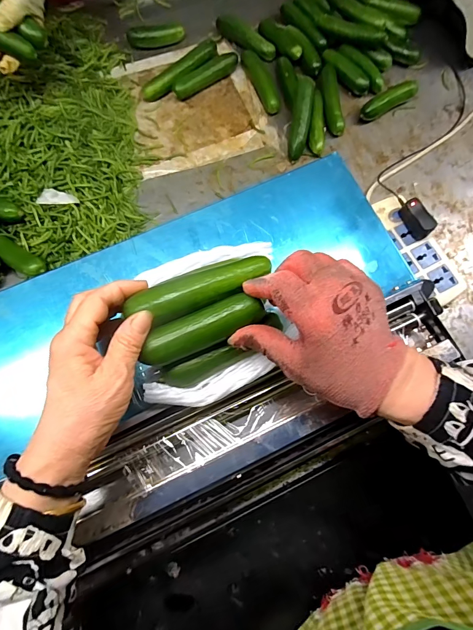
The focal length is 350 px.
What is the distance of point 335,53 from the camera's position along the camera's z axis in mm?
611

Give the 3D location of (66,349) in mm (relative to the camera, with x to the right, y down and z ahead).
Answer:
(-118, 24, 242)

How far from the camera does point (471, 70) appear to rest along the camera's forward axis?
62.7 cm

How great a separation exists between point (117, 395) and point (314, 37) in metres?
0.715

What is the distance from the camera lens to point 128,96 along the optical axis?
1.991 feet

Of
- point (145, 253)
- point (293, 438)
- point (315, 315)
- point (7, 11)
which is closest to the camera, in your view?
point (315, 315)

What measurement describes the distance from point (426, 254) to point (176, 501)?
468 mm

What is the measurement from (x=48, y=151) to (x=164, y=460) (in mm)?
503

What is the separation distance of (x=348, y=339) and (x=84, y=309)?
192 millimetres

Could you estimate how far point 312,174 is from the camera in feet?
1.266

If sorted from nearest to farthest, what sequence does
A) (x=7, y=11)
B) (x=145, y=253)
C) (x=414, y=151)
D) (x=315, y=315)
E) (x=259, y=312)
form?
(x=315, y=315)
(x=259, y=312)
(x=145, y=253)
(x=7, y=11)
(x=414, y=151)

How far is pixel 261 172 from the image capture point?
0.585 m

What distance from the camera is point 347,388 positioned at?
24.4cm

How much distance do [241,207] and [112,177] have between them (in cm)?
29.0

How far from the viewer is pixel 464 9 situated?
57.9 cm

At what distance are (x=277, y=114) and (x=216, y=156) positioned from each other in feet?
0.450

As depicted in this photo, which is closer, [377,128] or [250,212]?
[250,212]

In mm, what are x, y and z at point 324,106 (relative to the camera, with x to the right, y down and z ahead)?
(150, -357, 596)

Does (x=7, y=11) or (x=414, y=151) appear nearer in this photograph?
(x=7, y=11)

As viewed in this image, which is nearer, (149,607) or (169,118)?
(149,607)

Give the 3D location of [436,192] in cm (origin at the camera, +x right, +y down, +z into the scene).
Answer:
(32.9, -20.2, 57.4)

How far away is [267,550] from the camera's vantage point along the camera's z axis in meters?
0.340

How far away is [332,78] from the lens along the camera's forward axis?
59.3 cm
